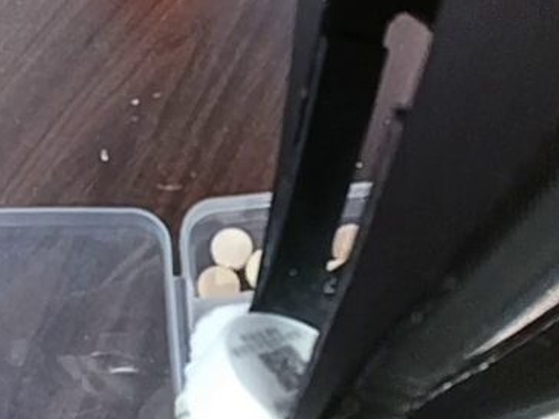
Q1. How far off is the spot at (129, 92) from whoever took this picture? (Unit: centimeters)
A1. 16.5 cm

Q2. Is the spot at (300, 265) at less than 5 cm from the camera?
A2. no

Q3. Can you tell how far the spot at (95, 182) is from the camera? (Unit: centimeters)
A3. 15.1 cm

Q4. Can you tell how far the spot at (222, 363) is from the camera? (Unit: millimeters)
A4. 76 mm

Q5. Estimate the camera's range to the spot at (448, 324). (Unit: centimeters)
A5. 3.8 cm

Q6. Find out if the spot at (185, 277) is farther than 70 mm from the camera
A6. yes

